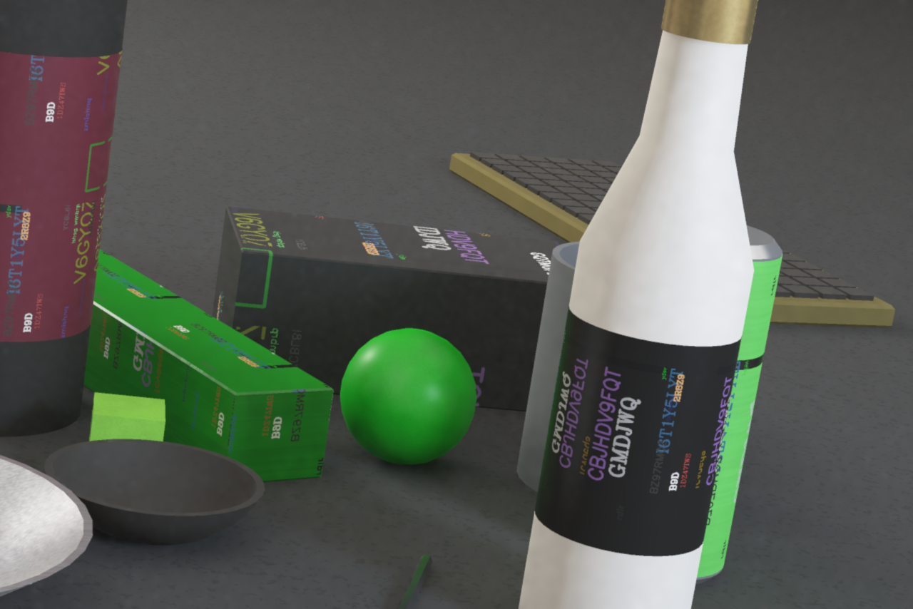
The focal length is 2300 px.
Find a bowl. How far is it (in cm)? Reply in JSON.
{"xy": [156, 488], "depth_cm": 87.3}
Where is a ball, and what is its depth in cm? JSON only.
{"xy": [408, 396], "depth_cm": 93.1}
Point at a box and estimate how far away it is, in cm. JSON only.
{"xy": [205, 377], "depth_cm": 91.3}
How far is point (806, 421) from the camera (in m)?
1.12
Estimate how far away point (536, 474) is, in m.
0.95
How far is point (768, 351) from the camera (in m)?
1.24
